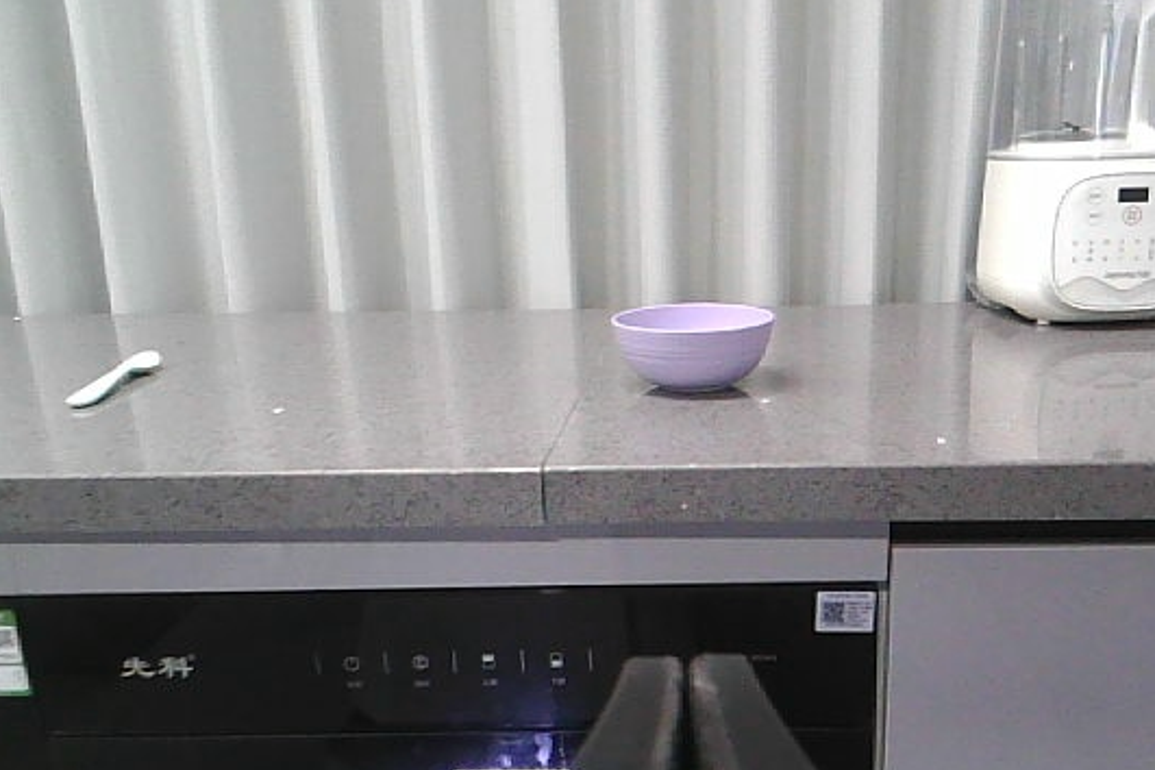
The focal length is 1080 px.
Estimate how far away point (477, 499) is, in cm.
69.9
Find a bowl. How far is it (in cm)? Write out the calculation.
Position in the image: (705, 346)
Edges: (621, 346), (766, 346)
Size in the image = 766 - 621 = 145 px
True size ~ 11.6 cm
Distance from the camera = focal length * true size / size in the image = 1080 * 11.6 / 145 = 86.4 cm
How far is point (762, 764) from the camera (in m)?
0.092
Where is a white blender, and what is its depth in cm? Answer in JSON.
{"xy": [1093, 216], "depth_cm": 104.9}
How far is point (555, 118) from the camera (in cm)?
124.0
